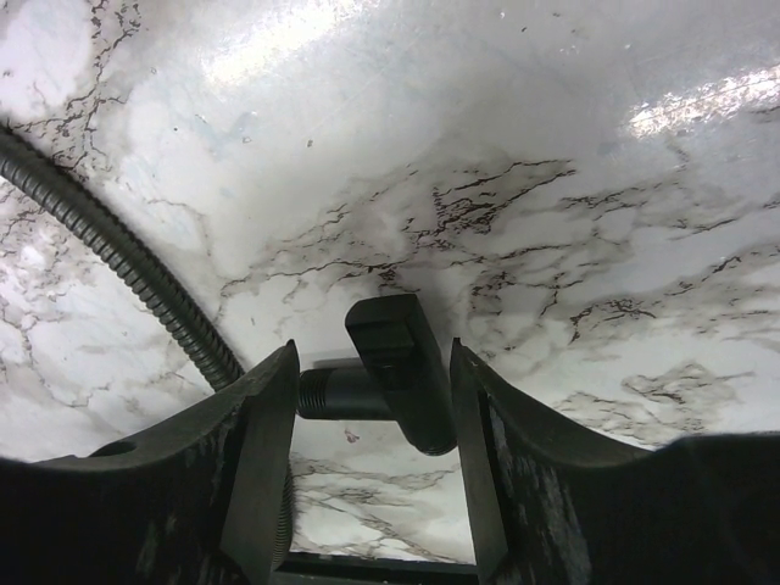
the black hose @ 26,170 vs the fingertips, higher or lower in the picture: higher
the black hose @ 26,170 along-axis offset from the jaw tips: 6.4cm
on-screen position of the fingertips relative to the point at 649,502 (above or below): above
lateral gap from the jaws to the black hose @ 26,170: 12.6cm to the left
